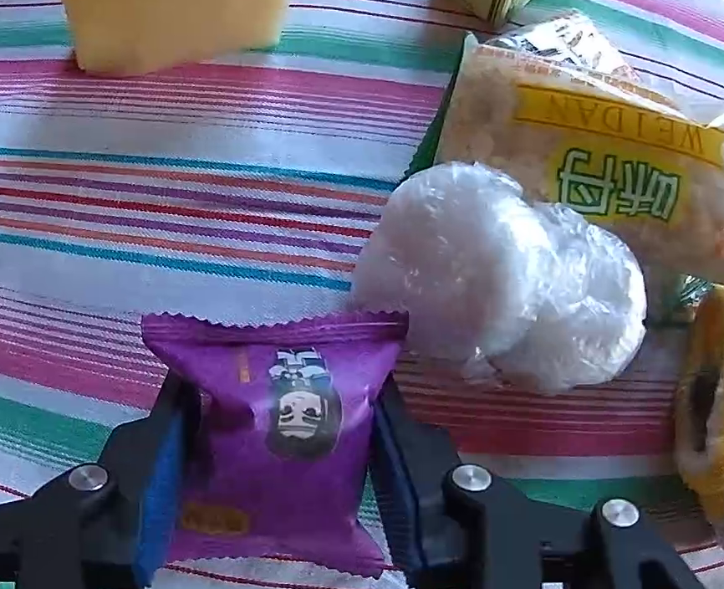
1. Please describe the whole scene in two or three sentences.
A surface is covered with a multicoloured striped cloth, on which several packaged items are lying. A black gripper reaches in from the bottom edge with its jaws on either side of a purple packet bearing a cartoon figure. To the right are white round items in clear plastic and a package with yellow and green labelling, while a pale yellow object is partly visible at the top left.
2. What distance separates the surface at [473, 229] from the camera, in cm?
10.6 centimetres
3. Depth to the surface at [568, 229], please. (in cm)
10.5 centimetres
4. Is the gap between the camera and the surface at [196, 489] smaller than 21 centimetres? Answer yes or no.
Yes
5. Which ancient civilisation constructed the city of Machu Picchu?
The Inca civilisation constructed Machu Picchu.
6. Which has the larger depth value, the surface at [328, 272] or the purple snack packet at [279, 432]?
The surface at [328, 272]
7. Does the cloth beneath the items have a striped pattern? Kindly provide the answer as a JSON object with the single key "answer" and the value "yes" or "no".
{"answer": "yes"}
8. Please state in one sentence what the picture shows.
The picture shows a robotic gripper positioned around a purple packet on a striped cloth, with other wrapped items nearby.
